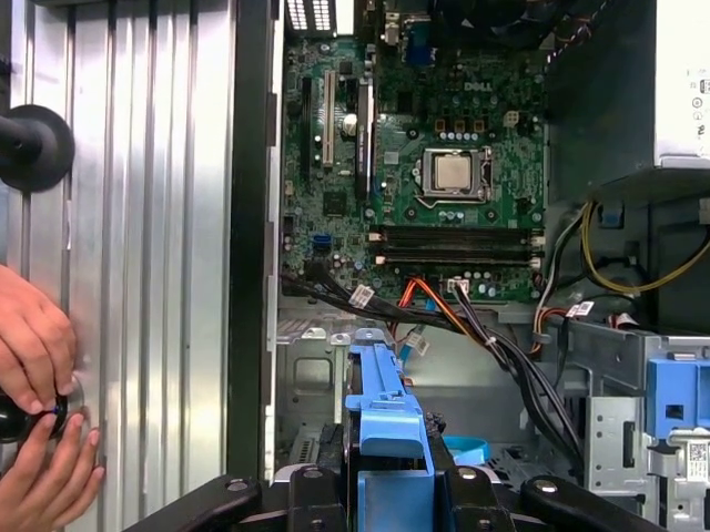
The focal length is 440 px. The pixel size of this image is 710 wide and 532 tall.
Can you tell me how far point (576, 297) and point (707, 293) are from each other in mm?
99

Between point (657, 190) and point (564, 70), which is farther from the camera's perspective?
point (564, 70)

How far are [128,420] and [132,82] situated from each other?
0.33 meters

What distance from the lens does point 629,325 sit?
0.35 meters

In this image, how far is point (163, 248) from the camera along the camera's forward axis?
1.399ft

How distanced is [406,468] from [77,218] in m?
0.43

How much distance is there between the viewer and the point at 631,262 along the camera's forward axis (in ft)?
1.37

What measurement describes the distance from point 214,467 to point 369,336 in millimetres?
267

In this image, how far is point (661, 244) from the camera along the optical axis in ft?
1.32

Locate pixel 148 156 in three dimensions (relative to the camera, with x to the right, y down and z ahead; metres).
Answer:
(-0.203, -0.112, 0.426)

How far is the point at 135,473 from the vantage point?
425mm

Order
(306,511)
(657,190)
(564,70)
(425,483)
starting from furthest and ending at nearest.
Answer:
(564,70) → (657,190) → (425,483) → (306,511)

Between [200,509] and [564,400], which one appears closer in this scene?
[200,509]

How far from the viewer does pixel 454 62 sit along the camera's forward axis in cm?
41.1

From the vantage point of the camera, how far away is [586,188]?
0.35 metres

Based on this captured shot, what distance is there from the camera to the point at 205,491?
0.10 metres

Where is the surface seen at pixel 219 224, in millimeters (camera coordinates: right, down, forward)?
(-132, -45, 426)

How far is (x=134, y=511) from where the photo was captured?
42.5 cm

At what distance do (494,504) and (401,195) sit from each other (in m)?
0.34

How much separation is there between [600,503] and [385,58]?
1.326 feet

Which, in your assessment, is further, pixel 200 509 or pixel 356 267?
pixel 356 267

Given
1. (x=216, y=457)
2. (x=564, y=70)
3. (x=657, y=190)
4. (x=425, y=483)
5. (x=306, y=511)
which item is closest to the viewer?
(x=306, y=511)

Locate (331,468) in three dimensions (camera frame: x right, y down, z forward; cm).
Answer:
(-0.6, 5.2, 11.4)
